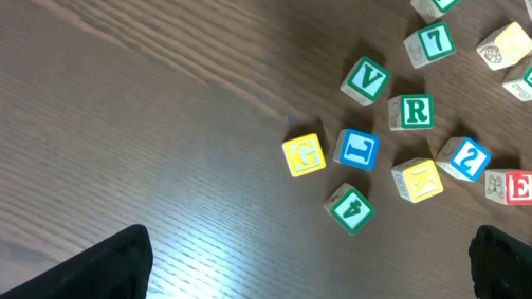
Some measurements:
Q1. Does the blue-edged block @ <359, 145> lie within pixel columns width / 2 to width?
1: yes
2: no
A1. 1

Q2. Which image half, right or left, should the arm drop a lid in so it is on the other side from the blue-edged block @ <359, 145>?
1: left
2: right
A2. 1

